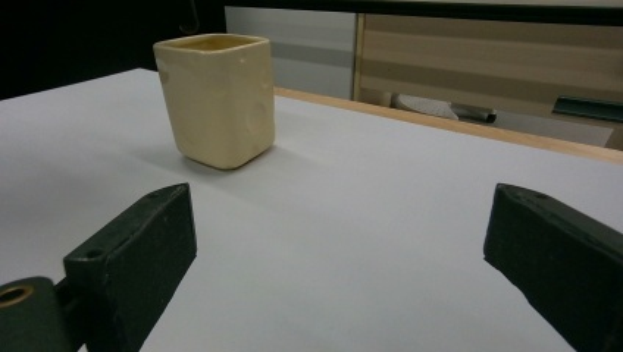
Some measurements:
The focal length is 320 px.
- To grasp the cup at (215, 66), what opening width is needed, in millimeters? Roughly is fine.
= 97
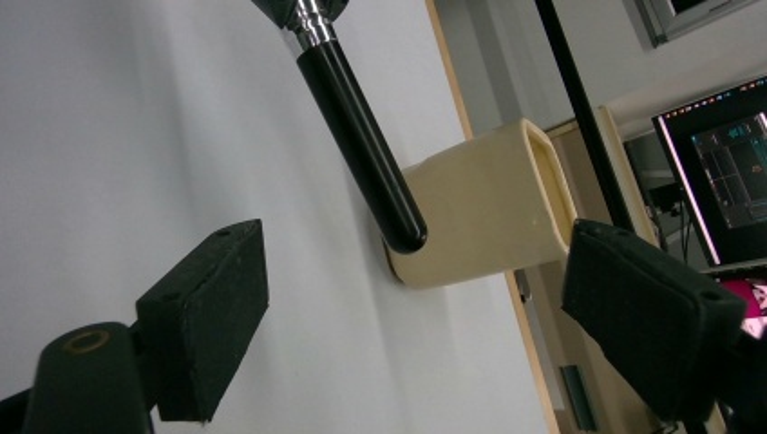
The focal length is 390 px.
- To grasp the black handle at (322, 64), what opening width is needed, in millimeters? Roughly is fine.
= 15
